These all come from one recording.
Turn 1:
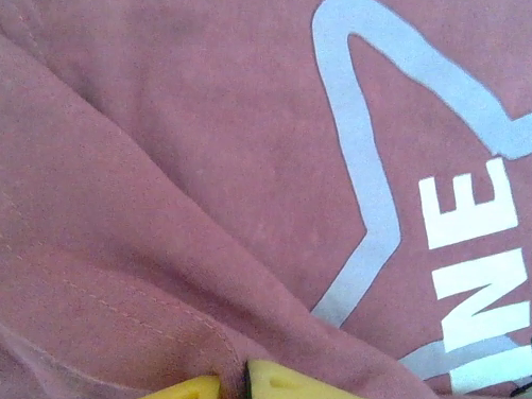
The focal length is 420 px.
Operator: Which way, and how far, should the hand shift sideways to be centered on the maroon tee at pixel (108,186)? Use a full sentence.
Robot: Measured left/right from the fingertips, the maroon tee at pixel (108,186) sits 3.4 cm left.
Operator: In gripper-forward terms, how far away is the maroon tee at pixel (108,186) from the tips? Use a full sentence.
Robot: The approach depth from the fingertips to the maroon tee at pixel (108,186) is about 3.4 cm.
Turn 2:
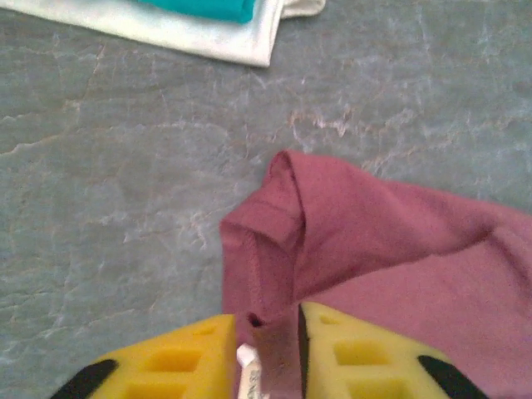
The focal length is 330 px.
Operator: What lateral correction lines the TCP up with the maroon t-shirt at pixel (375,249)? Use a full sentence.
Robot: The lateral shift required before the jaws line up with the maroon t-shirt at pixel (375,249) is 6.1 cm right.
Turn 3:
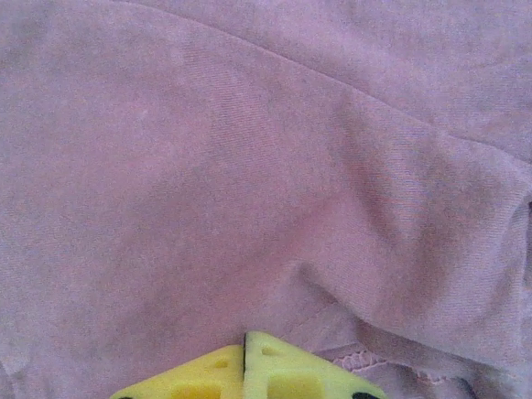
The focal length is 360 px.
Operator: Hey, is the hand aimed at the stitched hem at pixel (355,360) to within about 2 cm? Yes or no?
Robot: No
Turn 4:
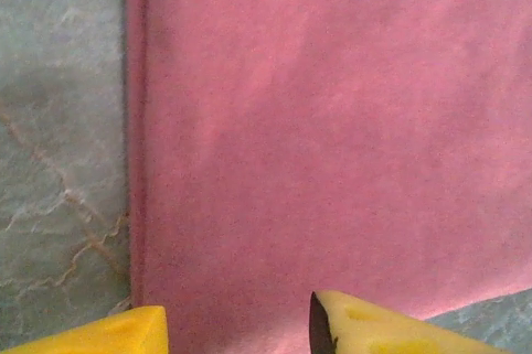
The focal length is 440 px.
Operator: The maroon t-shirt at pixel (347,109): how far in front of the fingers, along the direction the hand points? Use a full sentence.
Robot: Counting only the direction the gripper points, the maroon t-shirt at pixel (347,109) is ahead of the jaw tips by 6.5 cm.
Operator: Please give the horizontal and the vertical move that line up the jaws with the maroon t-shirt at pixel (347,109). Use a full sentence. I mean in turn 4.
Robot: The gripper is lined up with the maroon t-shirt at pixel (347,109) once it moves 3.6 cm right and 2.4 cm up.
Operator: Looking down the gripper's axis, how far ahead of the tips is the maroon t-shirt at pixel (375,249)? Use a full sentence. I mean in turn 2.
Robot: The along-axis distance from the fingertips to the maroon t-shirt at pixel (375,249) works out to 8.3 cm.
